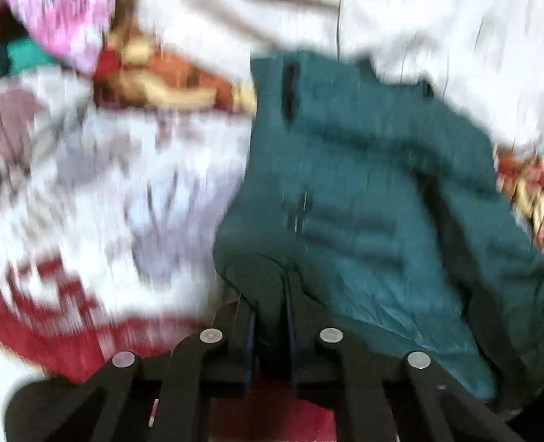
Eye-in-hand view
How far back from the lens is pixel (139, 5)? (in centimeters)
40.9 centimetres
what is distance of pixel (246, 350) to the camera
(in centimeters)
7.6 centimetres
camera to pixel (269, 272) distance pls
(in centimeters)
11.2 centimetres
I want to know how far pixel (58, 275) is from the camera. (in centimeters)
19.6 centimetres
How far away does pixel (494, 119) sit from the point where this was shot? (in centimeters)
46.2 centimetres
Looking at this photo, what's the depth of pixel (368, 15)? (in centimeters)
39.5 centimetres
Where along the depth axis is pixel (219, 4), counting from the camera? (in centimeters)
40.2 centimetres
